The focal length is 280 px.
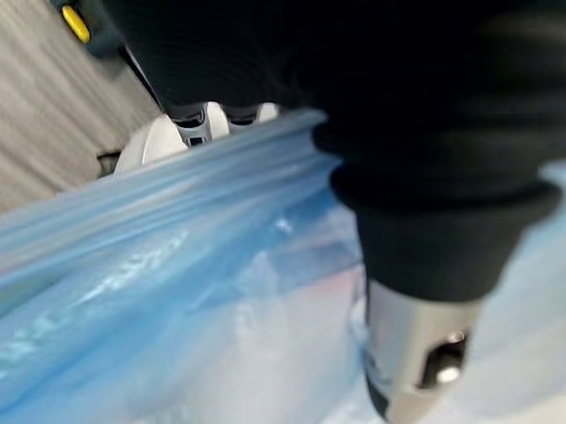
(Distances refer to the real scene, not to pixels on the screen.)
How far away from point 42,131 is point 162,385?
0.994 metres

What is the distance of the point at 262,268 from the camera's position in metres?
0.125

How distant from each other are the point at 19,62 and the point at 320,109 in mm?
1155

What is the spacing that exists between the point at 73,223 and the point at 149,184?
22mm

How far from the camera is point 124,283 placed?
9.6 cm

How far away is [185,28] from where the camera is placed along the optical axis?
0.061 meters

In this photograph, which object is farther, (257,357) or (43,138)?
(43,138)

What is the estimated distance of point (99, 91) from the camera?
1.036 meters

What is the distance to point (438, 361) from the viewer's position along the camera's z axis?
69 mm

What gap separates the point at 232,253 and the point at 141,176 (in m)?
0.044

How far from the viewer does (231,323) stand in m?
0.135

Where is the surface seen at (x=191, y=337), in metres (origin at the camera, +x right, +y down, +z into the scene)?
(-0.046, 0.052, 0.130)

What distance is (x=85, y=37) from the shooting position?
1.038 meters

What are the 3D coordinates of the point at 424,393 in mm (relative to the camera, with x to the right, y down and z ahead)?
(35, 43, 72)

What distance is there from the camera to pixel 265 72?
0.069 meters

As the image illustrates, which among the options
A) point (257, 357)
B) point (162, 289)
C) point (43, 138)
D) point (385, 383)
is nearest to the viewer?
point (385, 383)

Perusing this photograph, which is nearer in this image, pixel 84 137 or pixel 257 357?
pixel 257 357

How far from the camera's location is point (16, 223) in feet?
0.233

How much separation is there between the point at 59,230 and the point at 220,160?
0.155 feet

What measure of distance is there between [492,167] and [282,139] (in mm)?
62

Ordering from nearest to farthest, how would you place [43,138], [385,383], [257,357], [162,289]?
[385,383], [162,289], [257,357], [43,138]

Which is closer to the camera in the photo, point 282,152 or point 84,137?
point 282,152

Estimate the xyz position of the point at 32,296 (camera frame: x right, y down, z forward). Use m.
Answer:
(-0.078, 0.021, 0.083)
